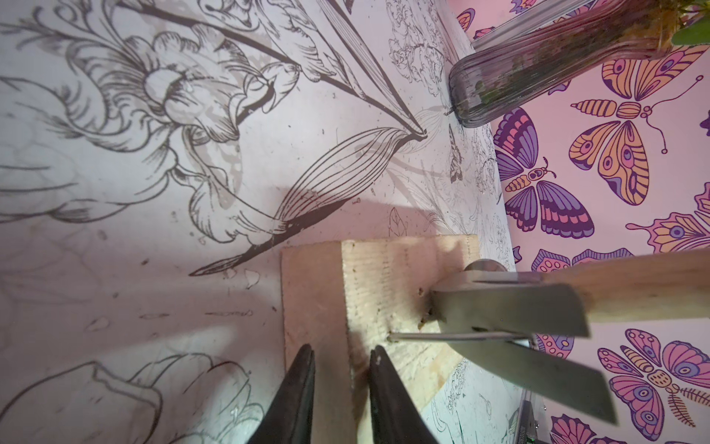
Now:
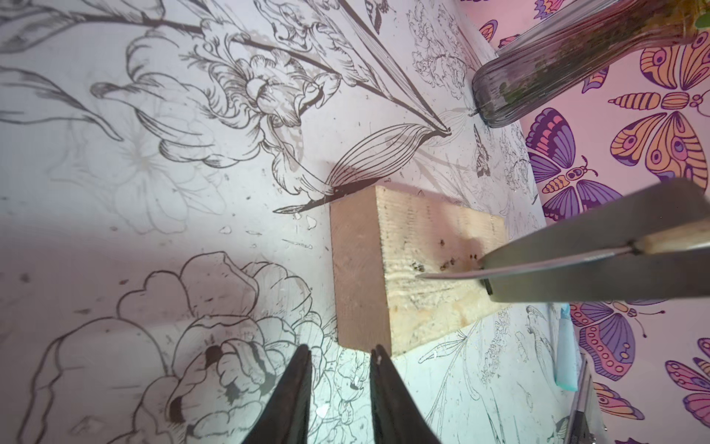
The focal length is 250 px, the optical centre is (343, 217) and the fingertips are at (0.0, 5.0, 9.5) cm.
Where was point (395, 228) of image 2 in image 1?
[367, 295]
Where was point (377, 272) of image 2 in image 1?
[340, 362]
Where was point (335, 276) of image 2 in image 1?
[286, 347]
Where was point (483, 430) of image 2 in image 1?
out of view
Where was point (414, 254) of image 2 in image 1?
[389, 322]
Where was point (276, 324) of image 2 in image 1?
[194, 442]
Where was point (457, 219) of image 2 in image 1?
[436, 254]
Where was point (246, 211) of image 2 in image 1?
[140, 284]
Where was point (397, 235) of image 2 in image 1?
[369, 305]
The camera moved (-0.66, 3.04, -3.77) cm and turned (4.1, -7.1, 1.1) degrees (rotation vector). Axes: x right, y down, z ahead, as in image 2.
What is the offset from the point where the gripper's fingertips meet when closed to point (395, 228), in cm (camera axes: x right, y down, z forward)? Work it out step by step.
In image 1: (367, 295)
Lens distortion: small
Corrected for the turn = (367, 295) rotated by (-4.1, 7.1, -1.1) degrees = (402, 316)
Disparity in y = 316 - 228 = 88 px
Pixels from centre = 316 - 217 = 99 px
Depth = (focal length × move down - pixels from centre × move ahead) / disparity = (250 × 3.04 - 99 × (-3.77)) / 88 = (760 - (-373.23)) / 88 = 1133.23 / 88 = 12.9 cm
Right of the camera = (x - centre x) × depth / focal length = (395 - 343) × 12.9 / 250 = 2.7 cm
Down from the camera = (y - centre y) × depth / focal length = (228 - 217) × 12.9 / 250 = 0.6 cm
From the fingertips = (right, down, depth) - fingertips = (2.7, 0.6, 12.9) - (0.0, 5.0, 9.5) = (2.7, -4.4, 3.4) cm
Between the fingers? no
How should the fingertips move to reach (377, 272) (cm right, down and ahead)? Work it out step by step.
In image 1: (340, 362)
Lens distortion: small
Corrected for the turn = (340, 362) rotated by (-4.1, 7.1, -1.1) degrees = (375, 388)
Disparity in y = 388 - 272 = 116 px
Pixels from centre = 388 - 217 = 171 px
Depth = (focal length × move down - pixels from centre × move ahead) / disparity = (250 × 3.04 - 171 × (-3.77)) / 116 = (760 - (-644.67)) / 116 = 1404.67 / 116 = 12.1 cm
Right of the camera ≈ 1.6 cm
Down from the camera ≈ 2.5 cm
From the fingertips = (right, down, depth) - fingertips = (1.6, 2.5, 12.1) - (0.0, 5.0, 9.5) = (1.6, -2.5, 2.6) cm
Between the fingers? no
